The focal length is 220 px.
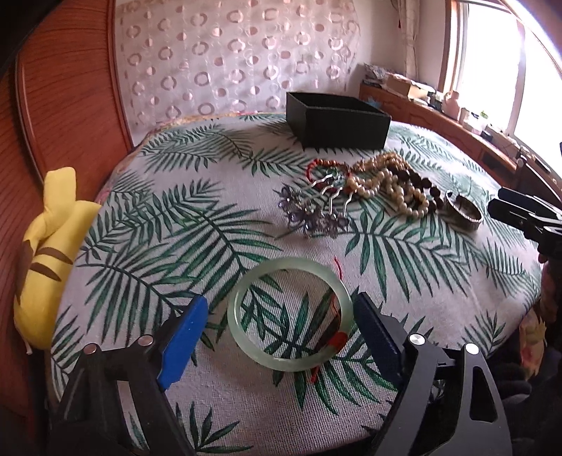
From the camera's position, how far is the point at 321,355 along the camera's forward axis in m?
0.100

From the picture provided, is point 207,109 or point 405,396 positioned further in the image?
point 207,109

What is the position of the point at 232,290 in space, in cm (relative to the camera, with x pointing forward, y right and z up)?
(13.0, -3.0, -3.2)

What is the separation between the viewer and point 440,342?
101mm

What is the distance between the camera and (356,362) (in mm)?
99

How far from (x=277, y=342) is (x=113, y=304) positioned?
0.387 ft

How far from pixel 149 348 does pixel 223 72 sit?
85.85 inches

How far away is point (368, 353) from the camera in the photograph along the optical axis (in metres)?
0.103

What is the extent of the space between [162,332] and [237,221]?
11.3 cm

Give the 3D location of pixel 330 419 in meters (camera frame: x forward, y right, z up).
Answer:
(0.078, 0.025, -0.091)

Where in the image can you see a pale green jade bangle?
(242, 336)

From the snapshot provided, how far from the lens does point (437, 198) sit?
0.600 feet

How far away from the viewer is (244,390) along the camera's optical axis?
8.9 cm

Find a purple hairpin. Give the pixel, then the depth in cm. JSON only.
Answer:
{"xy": [312, 214], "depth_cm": 16.0}

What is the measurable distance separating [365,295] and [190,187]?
190 millimetres

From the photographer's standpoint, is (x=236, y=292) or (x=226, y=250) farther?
(x=226, y=250)

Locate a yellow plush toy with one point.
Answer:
[48, 253]

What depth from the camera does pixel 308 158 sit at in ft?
0.814

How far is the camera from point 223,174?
0.726ft

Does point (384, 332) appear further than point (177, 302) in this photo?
No

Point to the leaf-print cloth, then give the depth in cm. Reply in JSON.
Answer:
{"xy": [175, 245], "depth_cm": 15.3}

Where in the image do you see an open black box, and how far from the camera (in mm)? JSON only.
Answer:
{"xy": [347, 129], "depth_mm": 251}
